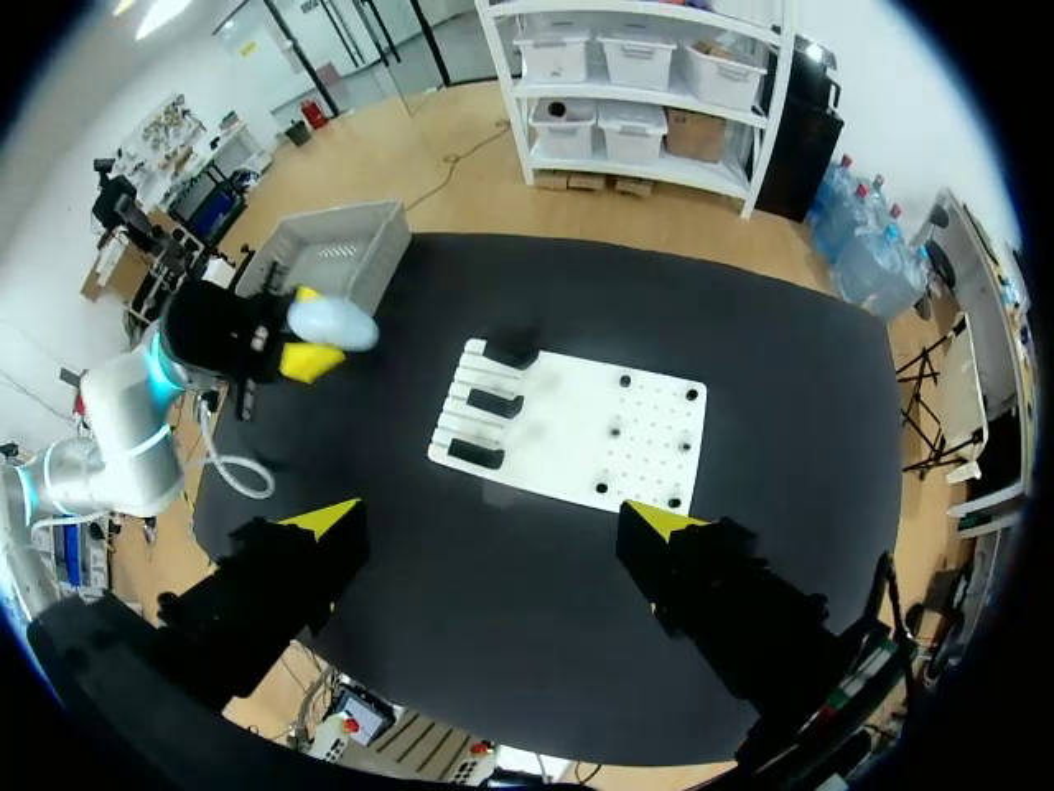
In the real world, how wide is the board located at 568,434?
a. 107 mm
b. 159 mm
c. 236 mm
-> b.
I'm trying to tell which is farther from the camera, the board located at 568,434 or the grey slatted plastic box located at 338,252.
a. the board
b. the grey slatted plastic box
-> b.
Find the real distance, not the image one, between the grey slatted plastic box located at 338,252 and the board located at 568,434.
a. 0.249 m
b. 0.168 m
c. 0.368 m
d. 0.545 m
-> d.
